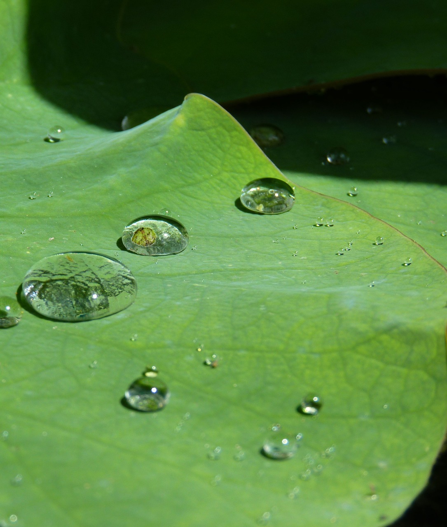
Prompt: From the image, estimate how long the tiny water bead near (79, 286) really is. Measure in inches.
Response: It measures roughly 0.6 in.

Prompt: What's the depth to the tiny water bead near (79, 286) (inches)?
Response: Depth: 4.4 in.

